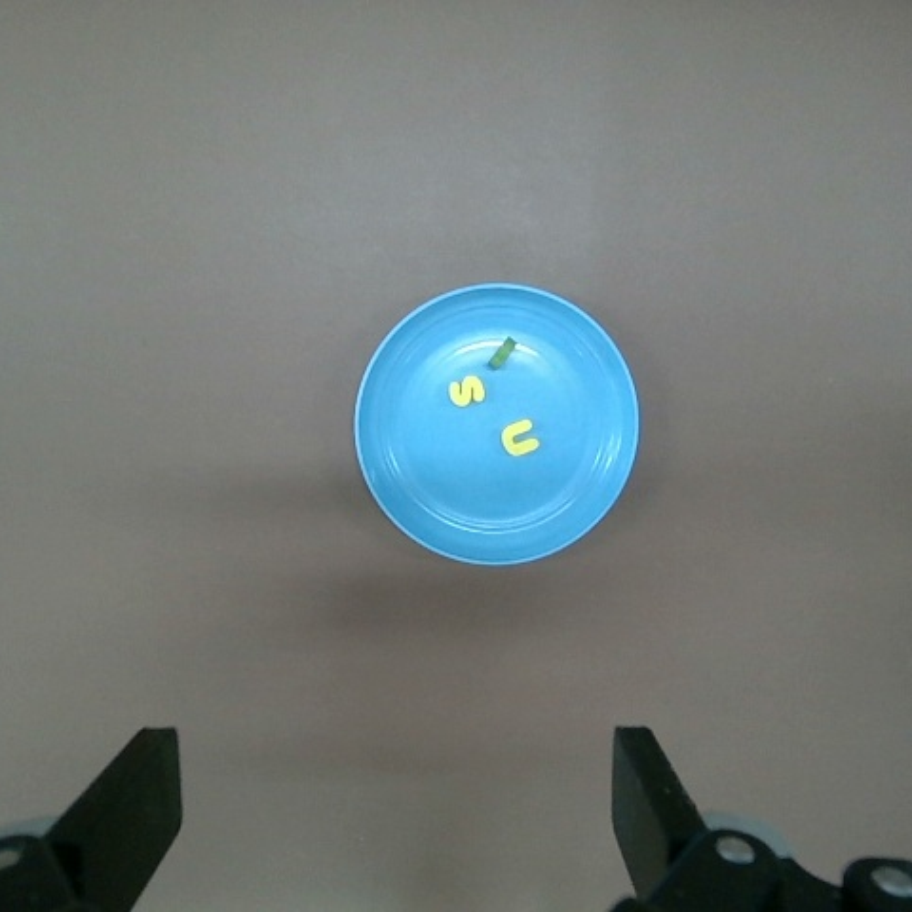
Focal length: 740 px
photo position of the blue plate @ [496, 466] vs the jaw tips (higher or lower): Higher
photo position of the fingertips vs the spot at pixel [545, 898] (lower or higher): Higher
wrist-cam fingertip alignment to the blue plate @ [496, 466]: Right by 4.7 cm, up by 2.8 cm
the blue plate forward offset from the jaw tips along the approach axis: 37.4 cm
